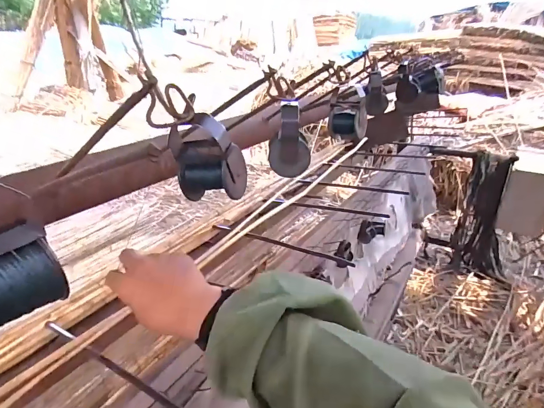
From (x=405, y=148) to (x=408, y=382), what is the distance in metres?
1.69

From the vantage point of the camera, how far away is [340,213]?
1036mm

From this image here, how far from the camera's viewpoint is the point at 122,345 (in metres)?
0.77

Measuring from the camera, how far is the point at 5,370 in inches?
16.56

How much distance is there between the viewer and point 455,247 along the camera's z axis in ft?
6.20

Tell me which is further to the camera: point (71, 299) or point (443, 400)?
point (71, 299)

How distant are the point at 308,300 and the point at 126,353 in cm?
63.1

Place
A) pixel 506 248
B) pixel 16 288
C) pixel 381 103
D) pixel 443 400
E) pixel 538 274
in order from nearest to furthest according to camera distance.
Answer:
pixel 16 288, pixel 443 400, pixel 381 103, pixel 538 274, pixel 506 248

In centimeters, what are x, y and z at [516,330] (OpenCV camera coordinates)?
(102.4, 52.8, 145.8)

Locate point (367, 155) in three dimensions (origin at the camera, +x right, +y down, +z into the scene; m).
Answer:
(0.373, -0.190, 1.364)

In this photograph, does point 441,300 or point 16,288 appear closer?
point 16,288

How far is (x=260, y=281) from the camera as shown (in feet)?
0.96

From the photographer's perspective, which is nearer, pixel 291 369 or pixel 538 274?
pixel 291 369

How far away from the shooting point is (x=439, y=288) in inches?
68.25

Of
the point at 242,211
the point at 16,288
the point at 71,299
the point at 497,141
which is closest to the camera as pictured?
the point at 16,288

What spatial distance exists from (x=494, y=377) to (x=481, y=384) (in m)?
0.06

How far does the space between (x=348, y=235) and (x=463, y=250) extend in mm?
1167

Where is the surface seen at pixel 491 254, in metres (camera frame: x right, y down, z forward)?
(1.128, 0.259, 1.790)

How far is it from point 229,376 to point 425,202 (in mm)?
1618

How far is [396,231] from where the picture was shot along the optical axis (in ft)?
4.58

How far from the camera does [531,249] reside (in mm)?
2035

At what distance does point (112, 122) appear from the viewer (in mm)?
307

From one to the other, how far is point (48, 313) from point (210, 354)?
320 mm
